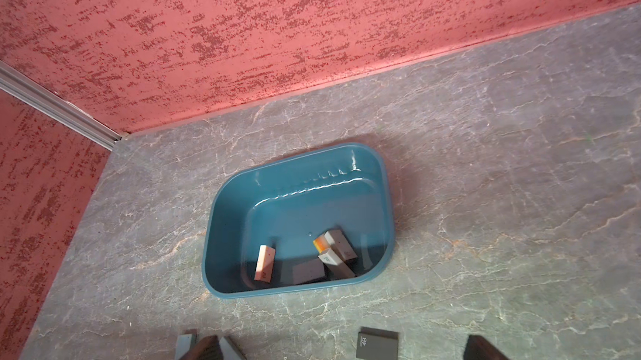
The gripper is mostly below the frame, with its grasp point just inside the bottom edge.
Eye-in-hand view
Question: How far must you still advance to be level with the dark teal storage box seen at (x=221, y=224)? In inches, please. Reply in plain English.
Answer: Depth-wise, along the approach, the dark teal storage box seen at (x=221, y=224) lies in front of the fingers by 10 in.

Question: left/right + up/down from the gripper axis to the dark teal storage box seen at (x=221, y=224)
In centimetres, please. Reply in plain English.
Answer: The sideways and vertical offset from the gripper's axis to the dark teal storage box seen at (x=221, y=224) is 17 cm left and 8 cm down.

